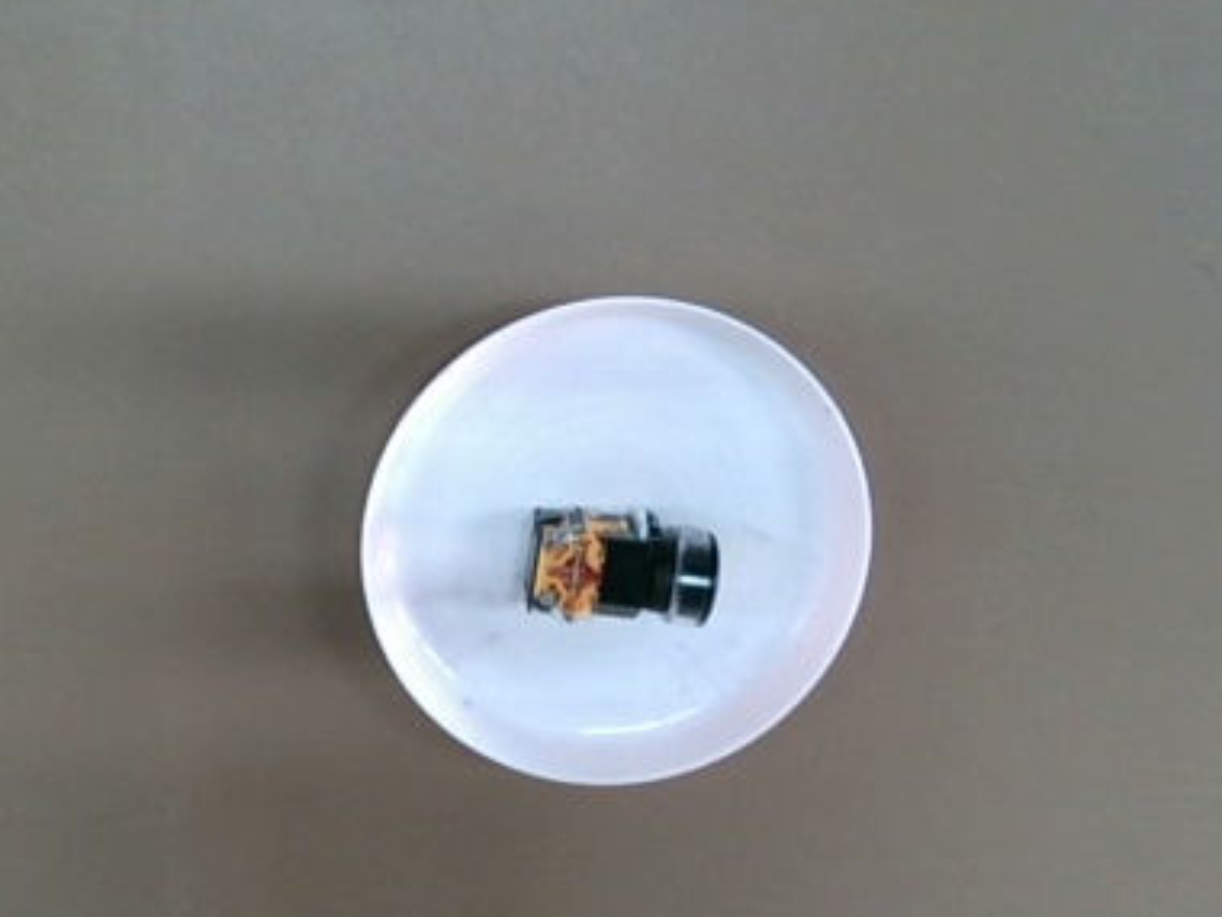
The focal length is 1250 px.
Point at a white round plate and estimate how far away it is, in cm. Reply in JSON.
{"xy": [606, 403], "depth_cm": 45.0}
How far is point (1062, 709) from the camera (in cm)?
49.5
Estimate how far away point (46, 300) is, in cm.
43.6
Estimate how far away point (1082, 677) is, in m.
0.49
